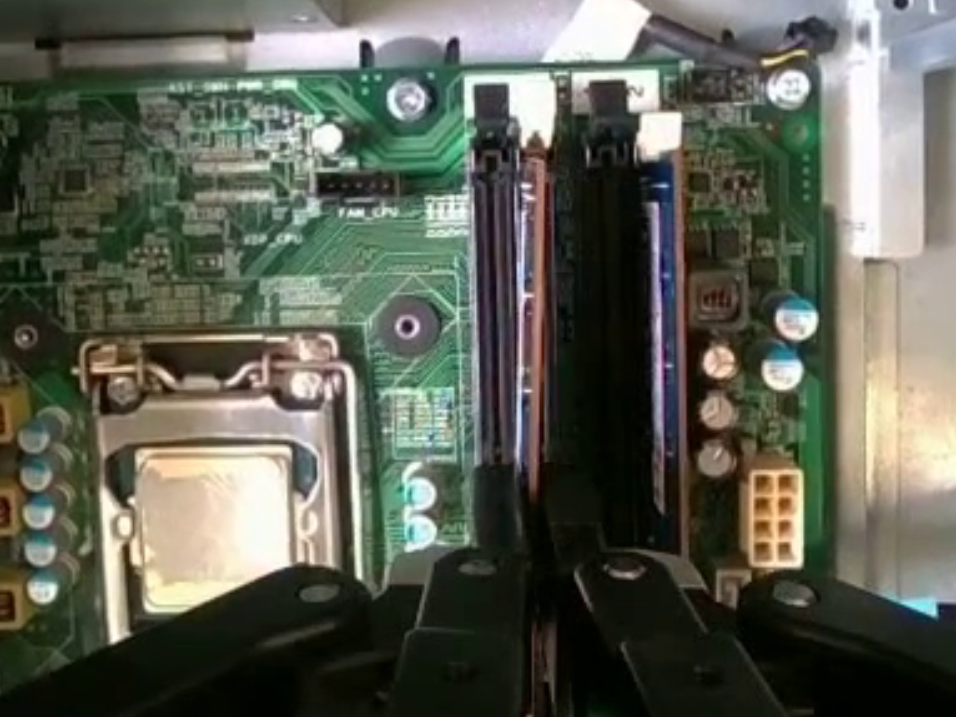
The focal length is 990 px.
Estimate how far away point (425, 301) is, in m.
0.190
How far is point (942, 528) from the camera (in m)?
0.209
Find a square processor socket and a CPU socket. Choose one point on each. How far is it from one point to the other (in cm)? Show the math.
Square processor socket: at (213, 508), depth ~ 18.9 cm
CPU socket: at (223, 433), depth ~ 18.8 cm
Difference in the image plane ~ 1.5 cm
Depth difference = 18.9 - 18.8 = 0.1 cm
Straight-line distance = sqrt(difference in the image plane**2 + depth difference**2) = sqrt(1.5**2 + 0.1**2) = 1.5 cm
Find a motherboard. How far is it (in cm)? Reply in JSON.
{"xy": [31, 365], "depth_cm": 19.2}
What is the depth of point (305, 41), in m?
0.195
